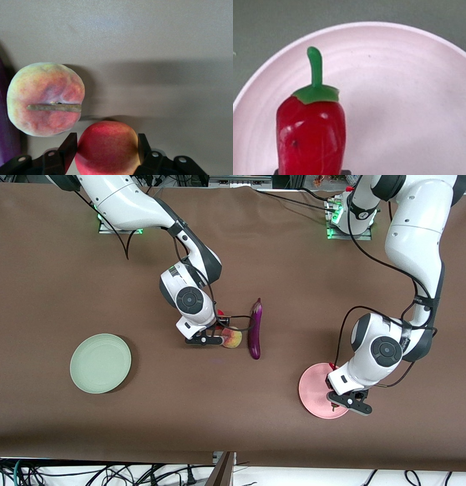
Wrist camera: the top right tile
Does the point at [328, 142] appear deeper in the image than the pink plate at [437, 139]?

No

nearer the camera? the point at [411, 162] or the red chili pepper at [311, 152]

The red chili pepper at [311, 152]

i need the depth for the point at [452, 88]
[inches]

~8.7 inches

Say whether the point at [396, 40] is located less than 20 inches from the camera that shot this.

Yes

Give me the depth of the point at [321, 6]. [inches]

~9.2 inches

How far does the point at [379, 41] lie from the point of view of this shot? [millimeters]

~217 millimeters

